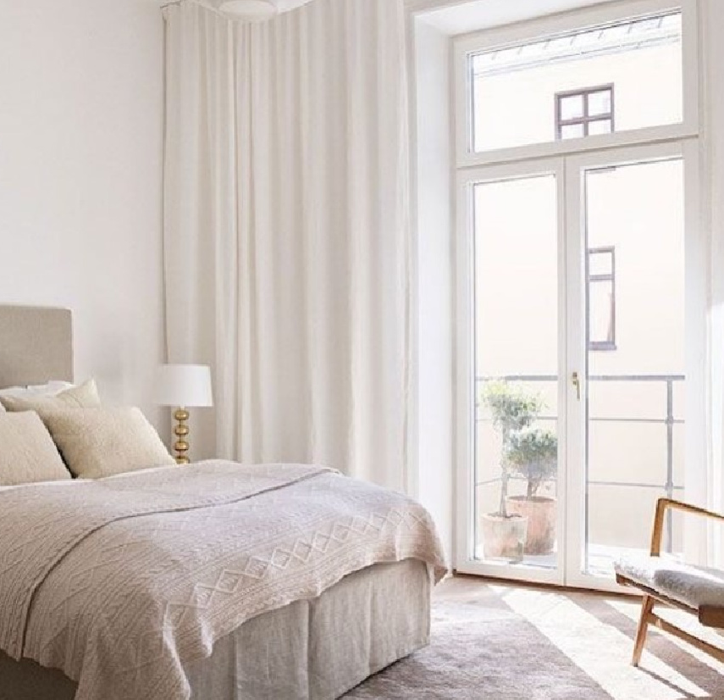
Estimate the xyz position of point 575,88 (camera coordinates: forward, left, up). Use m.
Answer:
(4.70, -1.07, 1.31)

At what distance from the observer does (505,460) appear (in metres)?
4.84

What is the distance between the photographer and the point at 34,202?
4.56 meters

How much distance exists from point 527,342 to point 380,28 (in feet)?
5.69

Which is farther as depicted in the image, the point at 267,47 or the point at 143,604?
the point at 267,47

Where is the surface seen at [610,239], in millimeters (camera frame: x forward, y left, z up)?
(4537, -1198, 534)

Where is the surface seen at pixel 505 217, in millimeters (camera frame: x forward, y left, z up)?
(4869, -747, 688)

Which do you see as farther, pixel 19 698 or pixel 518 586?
pixel 518 586

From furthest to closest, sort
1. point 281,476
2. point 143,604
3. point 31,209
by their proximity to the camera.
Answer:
point 31,209
point 281,476
point 143,604

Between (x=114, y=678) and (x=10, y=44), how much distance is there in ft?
11.2

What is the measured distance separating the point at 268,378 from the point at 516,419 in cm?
132

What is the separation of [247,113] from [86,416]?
82.2 inches

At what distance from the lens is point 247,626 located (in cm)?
258

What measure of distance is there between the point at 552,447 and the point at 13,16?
3379 millimetres

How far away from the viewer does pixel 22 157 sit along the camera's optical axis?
4513 mm

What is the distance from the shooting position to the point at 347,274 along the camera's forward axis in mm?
4725

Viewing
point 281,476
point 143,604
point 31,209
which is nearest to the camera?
point 143,604

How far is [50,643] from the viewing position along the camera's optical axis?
2261mm

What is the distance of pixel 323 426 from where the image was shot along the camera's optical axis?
4.79 meters

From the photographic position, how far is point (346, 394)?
4.70m

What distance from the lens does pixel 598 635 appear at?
373 cm

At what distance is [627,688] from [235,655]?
137 centimetres
